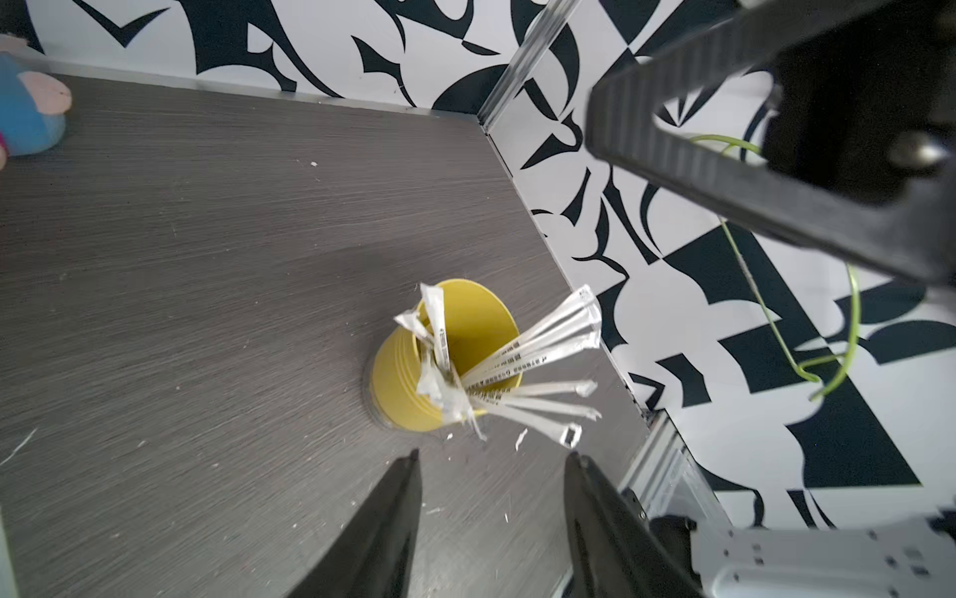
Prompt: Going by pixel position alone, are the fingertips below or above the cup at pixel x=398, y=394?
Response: In the photo, the fingertips are below the cup at pixel x=398, y=394.

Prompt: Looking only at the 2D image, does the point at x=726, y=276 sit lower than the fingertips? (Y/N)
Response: N.

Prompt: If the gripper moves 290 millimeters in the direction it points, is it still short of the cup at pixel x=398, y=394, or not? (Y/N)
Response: N

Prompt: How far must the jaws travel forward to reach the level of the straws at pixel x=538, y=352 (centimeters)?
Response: The straws at pixel x=538, y=352 is 18.7 centimeters ahead.

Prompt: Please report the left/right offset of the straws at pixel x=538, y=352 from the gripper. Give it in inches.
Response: Estimate: 1.9 inches right.

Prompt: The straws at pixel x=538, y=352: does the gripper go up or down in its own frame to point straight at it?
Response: Go down.

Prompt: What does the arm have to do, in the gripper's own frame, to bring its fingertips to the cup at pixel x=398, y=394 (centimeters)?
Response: You'd move 8.0 centimeters left, 12.7 centimeters down and 16.4 centimeters forward.

